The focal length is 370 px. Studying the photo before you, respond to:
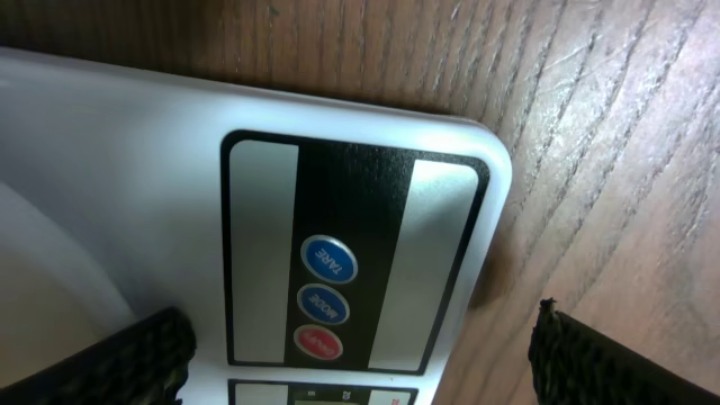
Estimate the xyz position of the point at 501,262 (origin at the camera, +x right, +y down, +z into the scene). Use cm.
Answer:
(4.0, 1.7, 10.6)

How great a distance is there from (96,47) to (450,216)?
9.1 centimetres

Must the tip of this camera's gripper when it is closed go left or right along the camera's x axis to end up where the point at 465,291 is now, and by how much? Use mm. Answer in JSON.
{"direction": "right", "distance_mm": 27}

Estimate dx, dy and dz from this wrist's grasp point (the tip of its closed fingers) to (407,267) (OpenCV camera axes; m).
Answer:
(0.012, -0.018, -0.008)

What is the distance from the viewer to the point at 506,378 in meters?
0.127

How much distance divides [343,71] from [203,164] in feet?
0.123

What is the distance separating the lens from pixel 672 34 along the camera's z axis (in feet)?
0.254

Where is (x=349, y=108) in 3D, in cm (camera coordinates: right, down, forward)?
(-0.3, -1.8, 7.1)

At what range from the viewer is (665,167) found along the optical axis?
91 millimetres

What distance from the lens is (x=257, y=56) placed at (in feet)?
0.276

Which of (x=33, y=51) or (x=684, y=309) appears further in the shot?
(x=684, y=309)

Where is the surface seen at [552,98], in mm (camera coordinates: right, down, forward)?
(44, -24, 85)

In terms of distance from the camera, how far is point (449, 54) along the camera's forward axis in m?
0.082

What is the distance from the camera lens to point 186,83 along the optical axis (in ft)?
0.225

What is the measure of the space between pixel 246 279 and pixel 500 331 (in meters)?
0.082

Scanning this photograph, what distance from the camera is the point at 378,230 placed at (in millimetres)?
82

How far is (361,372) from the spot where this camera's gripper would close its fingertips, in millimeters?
18

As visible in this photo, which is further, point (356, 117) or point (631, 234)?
point (631, 234)

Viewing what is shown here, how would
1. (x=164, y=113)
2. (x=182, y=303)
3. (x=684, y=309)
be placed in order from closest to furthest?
1. (x=164, y=113)
2. (x=182, y=303)
3. (x=684, y=309)

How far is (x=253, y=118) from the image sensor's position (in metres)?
0.069

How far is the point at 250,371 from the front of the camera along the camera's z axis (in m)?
0.101

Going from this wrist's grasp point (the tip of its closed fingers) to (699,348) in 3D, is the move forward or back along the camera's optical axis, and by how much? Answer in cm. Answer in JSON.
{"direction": "forward", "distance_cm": 2.1}

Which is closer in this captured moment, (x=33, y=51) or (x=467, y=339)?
(x=33, y=51)

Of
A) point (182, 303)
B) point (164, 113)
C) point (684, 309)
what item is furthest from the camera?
point (684, 309)

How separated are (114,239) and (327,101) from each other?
57mm

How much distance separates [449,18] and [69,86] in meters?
0.076
